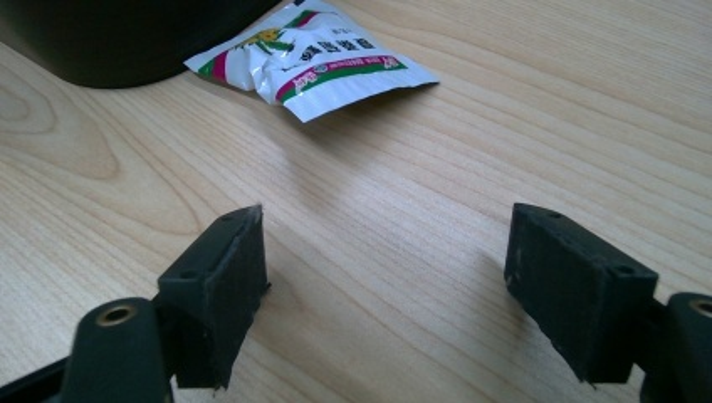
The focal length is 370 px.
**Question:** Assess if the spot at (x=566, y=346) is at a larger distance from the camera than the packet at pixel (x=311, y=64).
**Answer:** no

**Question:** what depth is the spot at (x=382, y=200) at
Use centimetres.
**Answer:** roughly 12 centimetres

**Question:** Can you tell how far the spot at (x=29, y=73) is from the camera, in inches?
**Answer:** roughly 6 inches

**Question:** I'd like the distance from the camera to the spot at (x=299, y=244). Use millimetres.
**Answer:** roughly 112 millimetres

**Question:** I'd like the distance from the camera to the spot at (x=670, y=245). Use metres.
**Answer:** roughly 0.11 metres

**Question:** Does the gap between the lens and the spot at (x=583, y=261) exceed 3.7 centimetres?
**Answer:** yes

